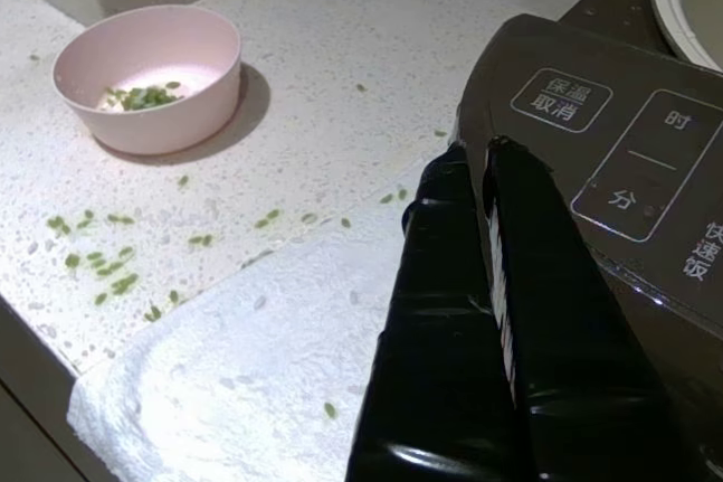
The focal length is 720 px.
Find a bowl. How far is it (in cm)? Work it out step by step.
Pixel: (158, 46)
Edges: (56, 87), (239, 73)
Size in the image = √((239 − 56)² + (87 − 73)²) = 184 px
True size ≈ 11.8 cm
Distance from the camera = focal length × true size / size in the image = 720 × 11.8 / 184 = 46.2 cm
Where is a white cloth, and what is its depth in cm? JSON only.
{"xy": [198, 412], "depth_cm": 32.8}
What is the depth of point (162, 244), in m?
0.41
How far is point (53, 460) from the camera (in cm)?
76.5
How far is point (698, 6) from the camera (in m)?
0.31
